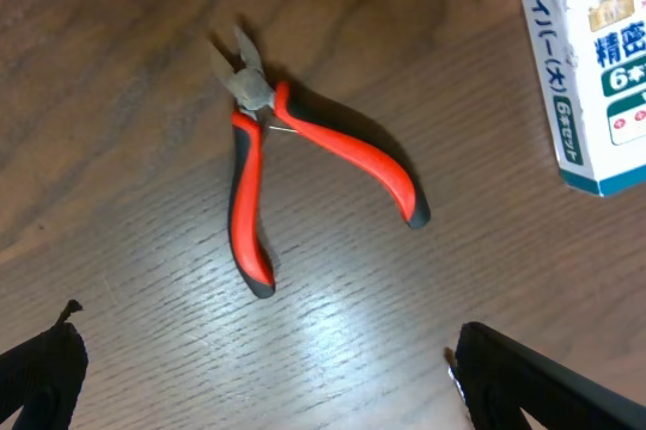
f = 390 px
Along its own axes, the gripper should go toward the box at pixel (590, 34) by 4 inches right and 3 inches up.
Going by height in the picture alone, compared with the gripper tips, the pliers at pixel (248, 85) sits higher.
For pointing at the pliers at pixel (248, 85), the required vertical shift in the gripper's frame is up.
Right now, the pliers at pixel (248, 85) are 4 inches from the gripper tips.
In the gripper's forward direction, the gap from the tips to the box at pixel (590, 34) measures 3 inches.
